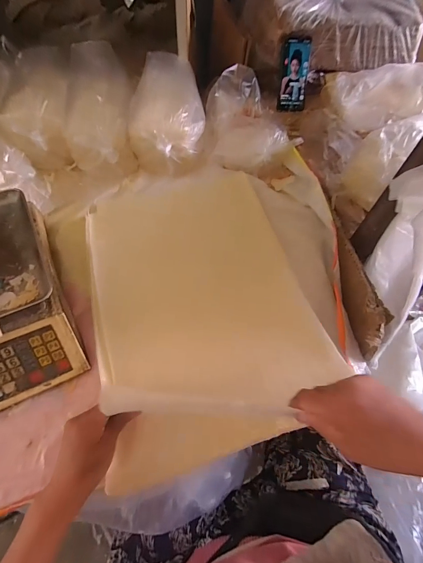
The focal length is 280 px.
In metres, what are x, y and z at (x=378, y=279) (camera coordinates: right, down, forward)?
(0.278, -0.004, 0.462)

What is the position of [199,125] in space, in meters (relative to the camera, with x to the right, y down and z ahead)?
(-0.026, -0.345, 0.613)

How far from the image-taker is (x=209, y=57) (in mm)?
1025

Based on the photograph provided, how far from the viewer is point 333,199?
1.911 ft

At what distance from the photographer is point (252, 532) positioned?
388mm

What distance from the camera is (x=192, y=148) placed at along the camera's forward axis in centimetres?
60.8

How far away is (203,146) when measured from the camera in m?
0.670

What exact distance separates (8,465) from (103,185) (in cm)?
53.1

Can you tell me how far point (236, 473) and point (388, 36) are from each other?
1.102 m

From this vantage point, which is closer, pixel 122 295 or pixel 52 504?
pixel 52 504

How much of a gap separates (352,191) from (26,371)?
2.136 feet

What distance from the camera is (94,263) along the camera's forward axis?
0.492m

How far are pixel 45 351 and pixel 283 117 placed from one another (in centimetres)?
77.7

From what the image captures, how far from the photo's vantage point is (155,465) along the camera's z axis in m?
0.351

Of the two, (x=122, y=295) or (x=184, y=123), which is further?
(x=184, y=123)

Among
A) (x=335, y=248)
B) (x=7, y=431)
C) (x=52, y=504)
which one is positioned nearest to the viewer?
(x=52, y=504)

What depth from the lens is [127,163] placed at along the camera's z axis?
619mm

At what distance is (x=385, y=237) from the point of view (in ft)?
1.429

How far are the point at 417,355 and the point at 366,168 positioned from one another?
541 millimetres

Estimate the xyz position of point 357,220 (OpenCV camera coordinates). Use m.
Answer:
(0.289, -0.121, 0.549)

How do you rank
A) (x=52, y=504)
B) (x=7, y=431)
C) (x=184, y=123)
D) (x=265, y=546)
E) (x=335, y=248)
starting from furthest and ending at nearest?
(x=184, y=123) > (x=335, y=248) > (x=7, y=431) > (x=265, y=546) > (x=52, y=504)

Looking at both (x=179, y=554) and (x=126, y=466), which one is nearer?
(x=126, y=466)

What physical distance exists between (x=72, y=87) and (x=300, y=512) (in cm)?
91.1
